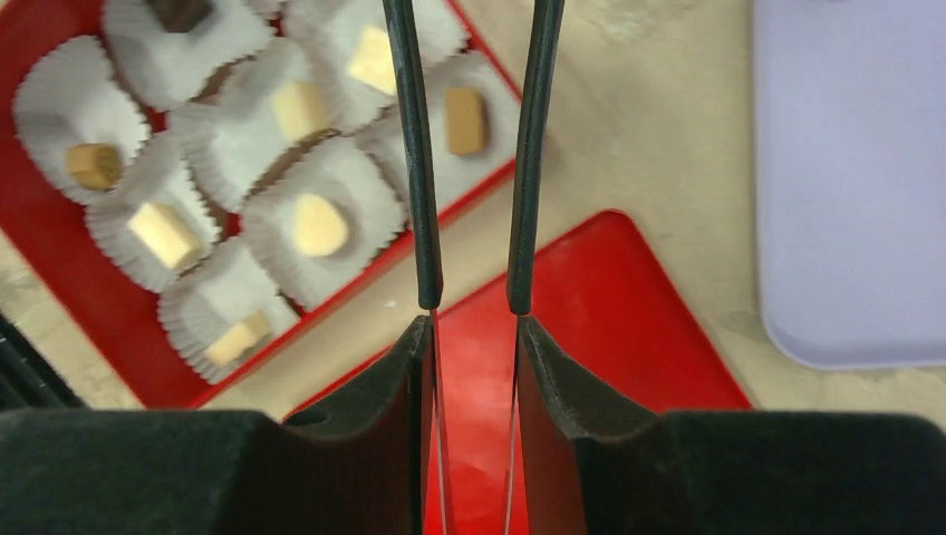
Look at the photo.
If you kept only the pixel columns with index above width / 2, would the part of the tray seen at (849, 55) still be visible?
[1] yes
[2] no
[1] yes
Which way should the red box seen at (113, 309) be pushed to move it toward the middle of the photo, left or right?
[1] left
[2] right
[2] right
